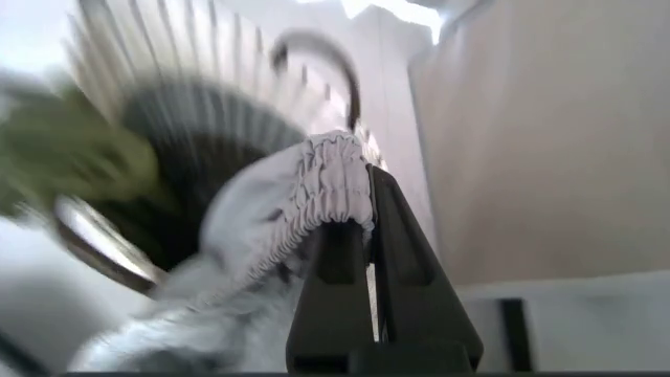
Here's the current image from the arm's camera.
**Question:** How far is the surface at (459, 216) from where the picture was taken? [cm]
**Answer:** 96.7

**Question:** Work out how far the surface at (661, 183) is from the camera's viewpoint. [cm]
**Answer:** 59.7

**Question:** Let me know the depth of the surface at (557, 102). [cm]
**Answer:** 76.7

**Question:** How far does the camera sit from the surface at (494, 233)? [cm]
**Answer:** 86.7

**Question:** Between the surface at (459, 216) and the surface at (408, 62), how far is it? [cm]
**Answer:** 58.1

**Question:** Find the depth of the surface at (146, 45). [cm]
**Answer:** 47.4

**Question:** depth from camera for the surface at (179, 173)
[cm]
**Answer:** 72.1

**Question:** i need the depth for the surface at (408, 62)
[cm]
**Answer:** 119.6

